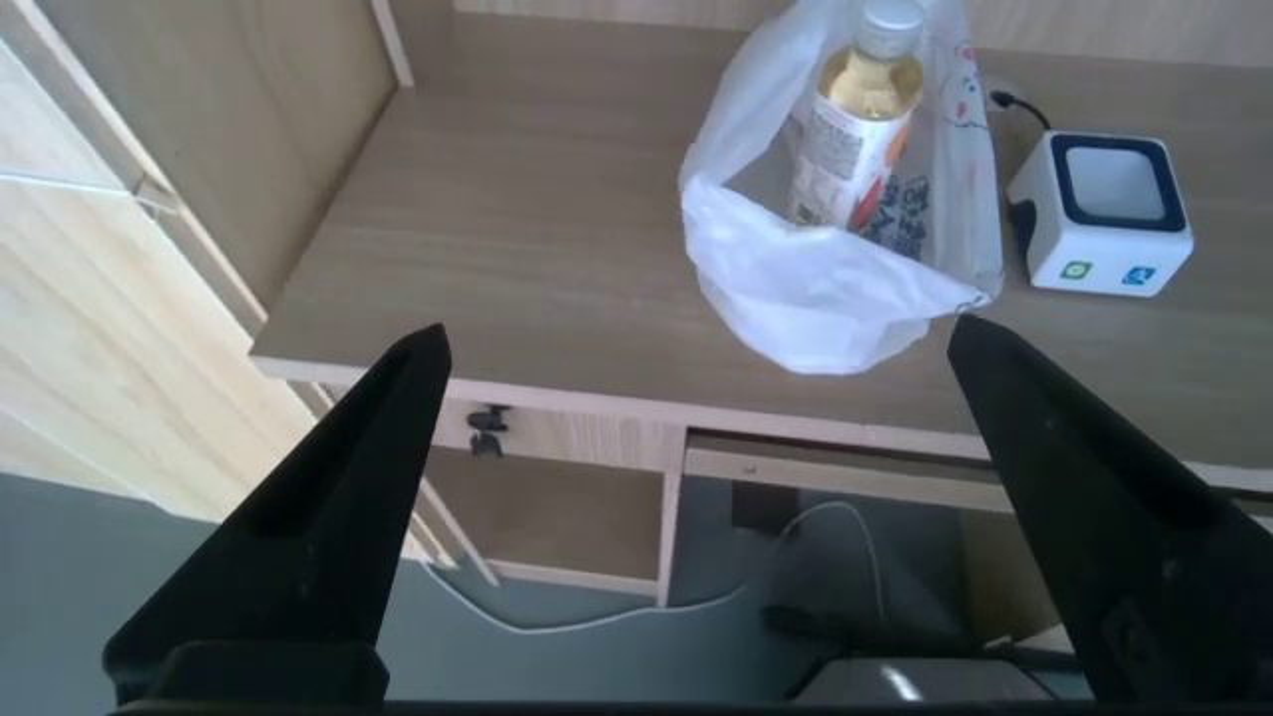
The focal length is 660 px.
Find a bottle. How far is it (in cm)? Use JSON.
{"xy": [868, 92], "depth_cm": 41.8}
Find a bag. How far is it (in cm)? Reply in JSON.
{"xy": [828, 297], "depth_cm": 39.4}
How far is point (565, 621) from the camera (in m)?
1.051
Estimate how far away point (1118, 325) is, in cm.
48.8
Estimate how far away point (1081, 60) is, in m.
0.677
